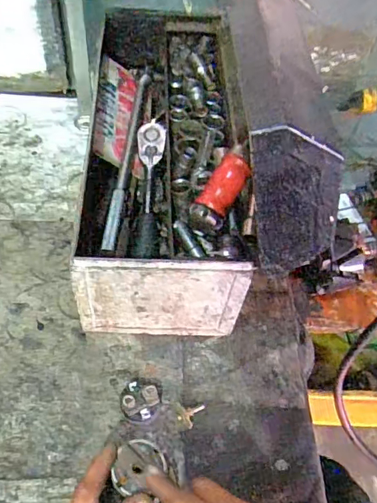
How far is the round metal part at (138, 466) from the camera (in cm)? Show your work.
Edges: (137, 438), (137, 494)
Real span ≈ 5.0 cm
Span in pixels = 494 - 438 = 56 px
Focal length ≈ 460 px
Distance = focal length × real span / span in pixels = 460 × 5.0 / 56 = 41.1 cm
